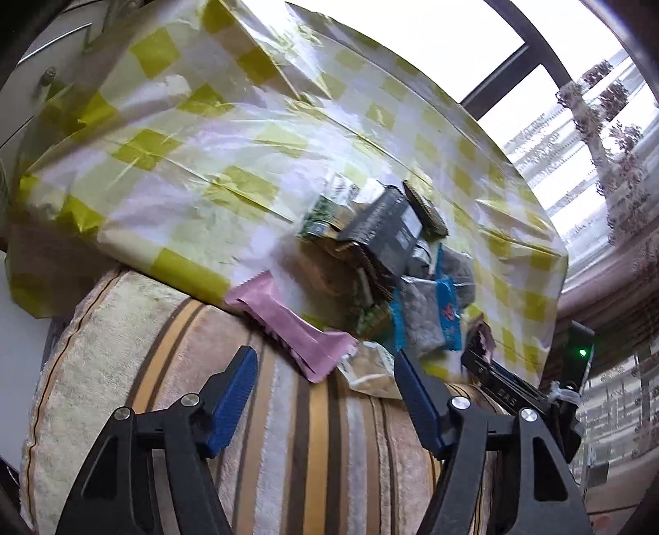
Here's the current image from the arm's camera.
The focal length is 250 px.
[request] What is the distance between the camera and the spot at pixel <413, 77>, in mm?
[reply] 416 mm
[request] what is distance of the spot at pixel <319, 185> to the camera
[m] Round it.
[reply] 0.26 m
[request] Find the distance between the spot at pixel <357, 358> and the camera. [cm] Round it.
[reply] 17 cm
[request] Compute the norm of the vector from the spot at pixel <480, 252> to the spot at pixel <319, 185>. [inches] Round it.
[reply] 13 in
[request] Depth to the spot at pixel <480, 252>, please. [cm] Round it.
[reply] 42 cm
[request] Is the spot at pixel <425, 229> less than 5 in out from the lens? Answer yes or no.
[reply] no
